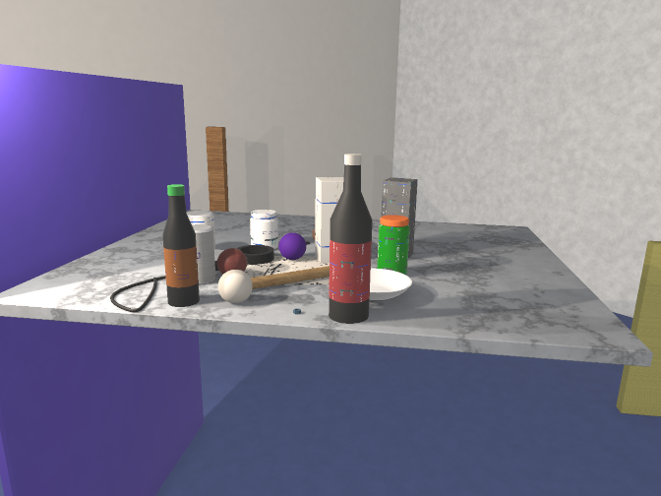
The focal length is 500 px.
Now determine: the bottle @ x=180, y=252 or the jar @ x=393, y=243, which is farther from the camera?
the jar
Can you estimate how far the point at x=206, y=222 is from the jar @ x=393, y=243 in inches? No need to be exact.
19 in
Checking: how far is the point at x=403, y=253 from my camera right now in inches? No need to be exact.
45 in
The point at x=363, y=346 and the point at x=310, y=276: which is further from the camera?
the point at x=363, y=346
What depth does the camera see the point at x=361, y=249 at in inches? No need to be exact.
34 in
